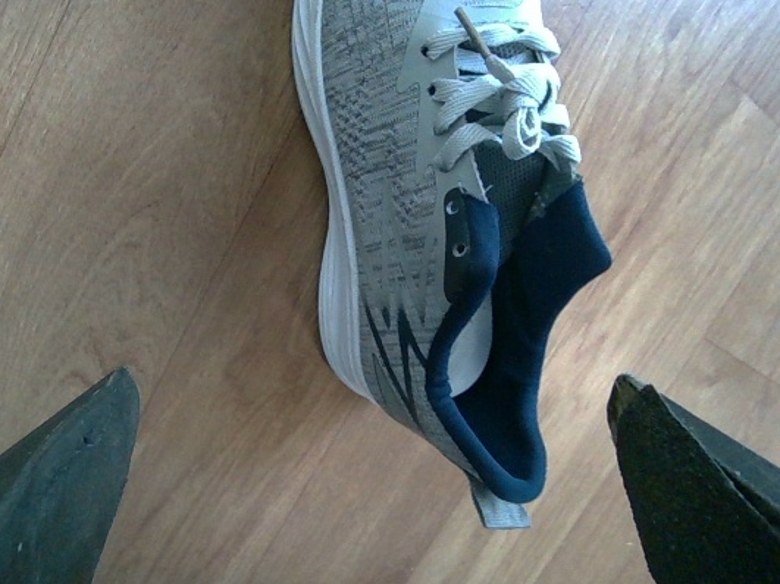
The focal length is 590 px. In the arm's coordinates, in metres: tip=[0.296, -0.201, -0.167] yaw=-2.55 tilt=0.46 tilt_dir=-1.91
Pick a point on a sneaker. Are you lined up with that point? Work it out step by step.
Sneaker: pixel (461, 232)
Going straight down, the gripper lands at: (180, 212)
Error right in the image ≈ 0.071 m
Error up in the image ≈ 0.009 m (measured in the arm's xy plane; from this camera angle, the point appears below the landing spot)
Image right, in the arm's axes = (cos(yaw), sin(yaw)) = (cos(-2.55), sin(-2.55)) = (-0.830, -0.558)
Image up, in the arm's axes = (-sin(yaw), cos(yaw)) = (0.558, -0.830)
Move = error right * image right + error up * image up = 0.071 * (-0.830, -0.558) + 0.009 * (0.558, -0.830) = (-0.054, -0.047) m
Target = tip + move = (0.296, -0.201) + (-0.054, -0.047) = (0.242, -0.248) m
Length of the move = sqrt((-0.054)^2 + (-0.047)^2) = 0.072 m
Lined up (within 0.02 m)? 0.072 >= 0.02, so no
